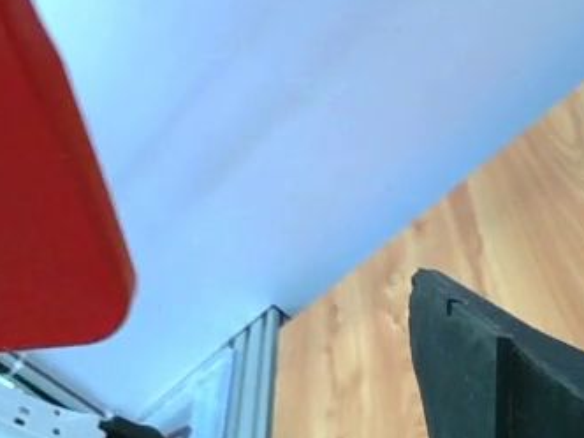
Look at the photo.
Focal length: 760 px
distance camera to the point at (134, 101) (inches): 30.5
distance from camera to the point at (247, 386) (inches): 32.3
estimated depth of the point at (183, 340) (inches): 37.0
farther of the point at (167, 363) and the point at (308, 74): point at (167, 363)
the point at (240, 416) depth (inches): 31.1
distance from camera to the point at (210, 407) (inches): 33.8
